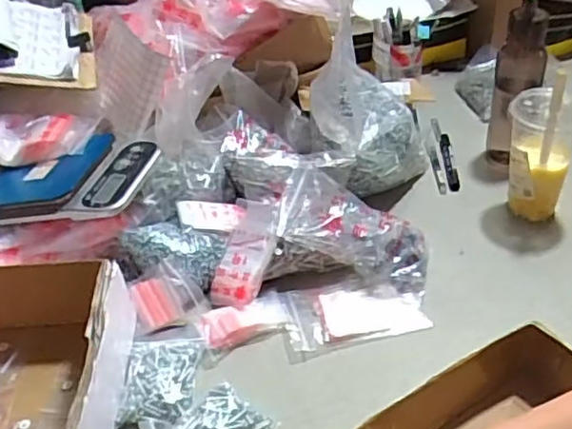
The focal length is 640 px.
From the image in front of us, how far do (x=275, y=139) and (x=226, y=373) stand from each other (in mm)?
339

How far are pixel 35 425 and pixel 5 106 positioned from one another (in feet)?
1.50

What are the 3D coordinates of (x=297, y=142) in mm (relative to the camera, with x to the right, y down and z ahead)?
(17, -105, 915)

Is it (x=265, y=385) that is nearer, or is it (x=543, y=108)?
(x=265, y=385)

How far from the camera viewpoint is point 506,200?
868 millimetres

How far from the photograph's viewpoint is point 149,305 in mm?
719

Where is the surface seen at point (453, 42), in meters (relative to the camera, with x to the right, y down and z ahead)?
(0.317, -0.326, 1.173)

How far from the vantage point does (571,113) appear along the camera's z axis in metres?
0.73

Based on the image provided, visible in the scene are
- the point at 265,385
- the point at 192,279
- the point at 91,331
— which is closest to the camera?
the point at 91,331

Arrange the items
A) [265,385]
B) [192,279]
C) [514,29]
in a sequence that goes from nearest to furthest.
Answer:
[265,385] → [192,279] → [514,29]

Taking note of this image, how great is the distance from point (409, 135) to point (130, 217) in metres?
0.38

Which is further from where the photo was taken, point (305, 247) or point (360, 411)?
point (305, 247)

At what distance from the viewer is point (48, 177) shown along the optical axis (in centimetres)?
76.6

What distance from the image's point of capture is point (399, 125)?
83.3cm

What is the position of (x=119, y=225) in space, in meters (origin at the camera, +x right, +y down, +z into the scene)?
(-0.188, 0.012, 0.736)

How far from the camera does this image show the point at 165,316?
28.42 inches

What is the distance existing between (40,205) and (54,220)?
0.87 inches

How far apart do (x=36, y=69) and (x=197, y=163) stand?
239 millimetres

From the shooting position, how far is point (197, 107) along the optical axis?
2.685ft

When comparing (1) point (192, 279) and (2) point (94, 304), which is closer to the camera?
(2) point (94, 304)

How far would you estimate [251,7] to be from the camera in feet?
2.81

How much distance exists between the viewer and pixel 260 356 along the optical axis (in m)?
0.69

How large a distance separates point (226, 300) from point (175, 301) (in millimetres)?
58
